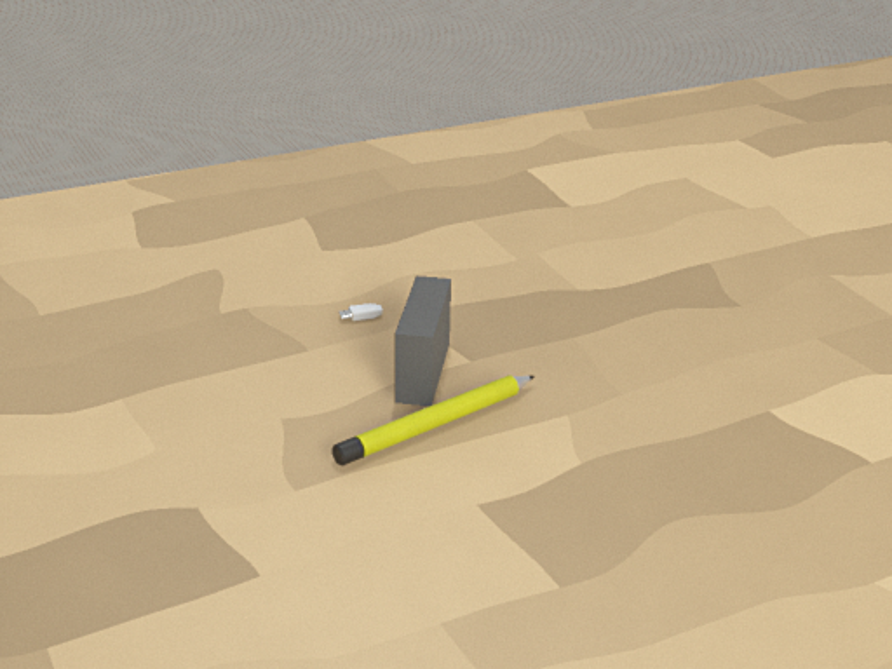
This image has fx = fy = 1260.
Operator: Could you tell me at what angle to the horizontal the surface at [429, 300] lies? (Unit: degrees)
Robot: 0
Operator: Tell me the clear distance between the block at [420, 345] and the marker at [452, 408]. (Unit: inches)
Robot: 0.4
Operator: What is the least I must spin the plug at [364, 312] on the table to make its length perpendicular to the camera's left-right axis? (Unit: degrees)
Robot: 71
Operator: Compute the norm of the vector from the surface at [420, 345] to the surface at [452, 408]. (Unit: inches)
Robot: 1.5
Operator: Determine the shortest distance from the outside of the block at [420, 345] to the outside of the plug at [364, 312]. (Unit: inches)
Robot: 1.4
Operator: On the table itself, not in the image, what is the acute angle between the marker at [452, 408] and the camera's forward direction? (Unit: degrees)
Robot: 52
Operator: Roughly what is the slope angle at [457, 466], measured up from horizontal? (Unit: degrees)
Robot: 0
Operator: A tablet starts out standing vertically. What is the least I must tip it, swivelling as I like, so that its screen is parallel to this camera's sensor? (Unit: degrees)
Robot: 30
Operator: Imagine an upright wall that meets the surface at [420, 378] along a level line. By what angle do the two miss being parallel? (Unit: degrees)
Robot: 0
